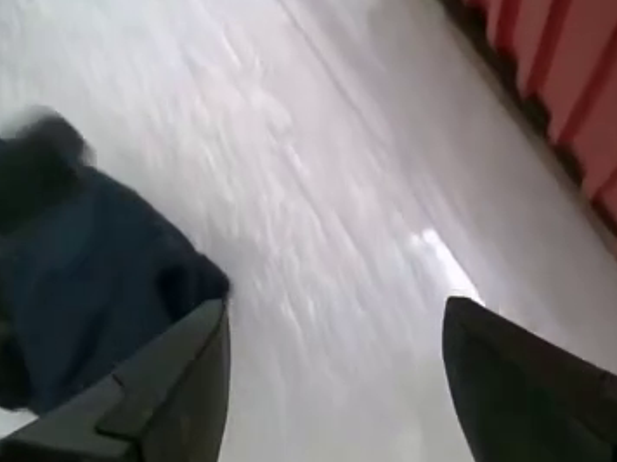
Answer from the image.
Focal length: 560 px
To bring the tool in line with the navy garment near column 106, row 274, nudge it left.
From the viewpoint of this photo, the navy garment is 33.1cm away.
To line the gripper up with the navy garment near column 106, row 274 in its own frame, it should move 11.3cm to the left and 8.5cm down.
